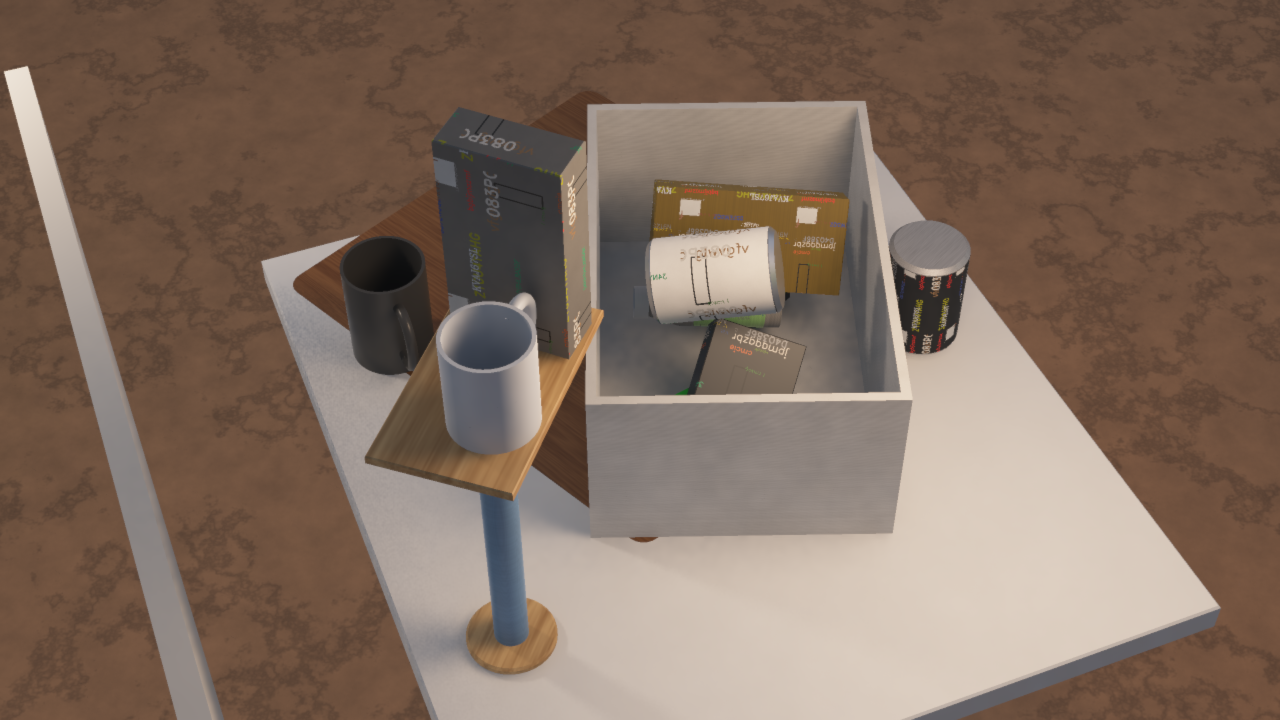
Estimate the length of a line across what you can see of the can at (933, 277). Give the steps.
Real size ≈ 12.3 cm
Edges: (925, 220), (945, 348)
Size in the image = √((945 - 925)² + (348 - 220)²) = 130 px
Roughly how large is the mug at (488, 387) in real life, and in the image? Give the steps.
Real size ≈ 10.2 cm
Edges: (485, 302), (492, 454)
Size in the image = √((492 - 485)² + (454 - 302)²) = 152 px
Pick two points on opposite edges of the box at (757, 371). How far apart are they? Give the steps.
Real size ≈ 8.8 cm
Edges: (699, 354), (795, 383)
Size in the image = √((795 - 699)² + (383 - 354)²) = 100 px
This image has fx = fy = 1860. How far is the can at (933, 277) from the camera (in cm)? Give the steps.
Distance from the camera = focal length × real size / size in the image = 1860 × 12.3 / 130 = 176.0 cm
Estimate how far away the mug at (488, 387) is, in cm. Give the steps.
Distance from the camera = focal length × real size / size in the image = 1860 × 10.2 / 152 = 124.8 cm
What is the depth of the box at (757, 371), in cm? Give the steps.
Distance from the camera = focal length × real size / size in the image = 1860 × 8.8 / 100 = 163.7 cm
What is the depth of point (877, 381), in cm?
162.0
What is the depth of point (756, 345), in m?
1.604
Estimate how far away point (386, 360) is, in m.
1.717
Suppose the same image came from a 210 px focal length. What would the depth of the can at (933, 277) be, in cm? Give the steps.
Distance from the camera = focal length × real size / size in the image = 210 × 12.3 / 130 = 19.9 cm
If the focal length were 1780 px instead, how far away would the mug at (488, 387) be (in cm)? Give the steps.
Distance from the camera = focal length × real size / size in the image = 1780 × 10.2 / 152 = 119.4 cm
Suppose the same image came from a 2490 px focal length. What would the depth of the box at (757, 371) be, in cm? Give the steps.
Distance from the camera = focal length × real size / size in the image = 2490 × 8.8 / 100 = 219.1 cm
